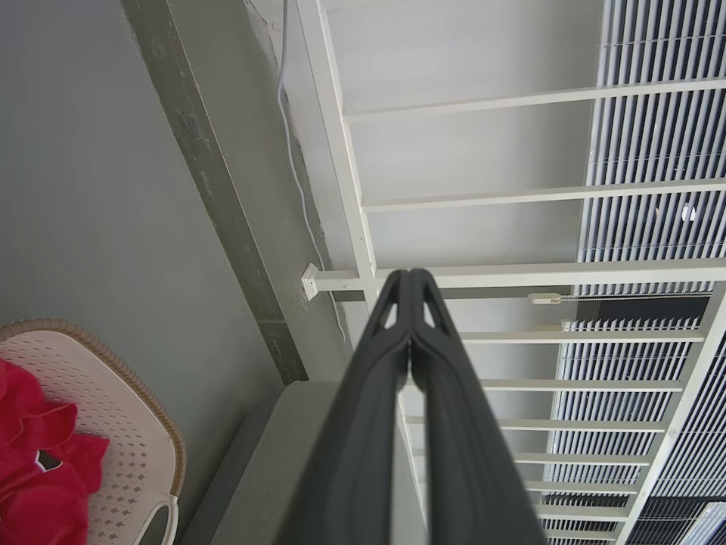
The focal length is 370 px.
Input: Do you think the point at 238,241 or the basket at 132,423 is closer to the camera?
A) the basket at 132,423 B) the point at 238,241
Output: A)
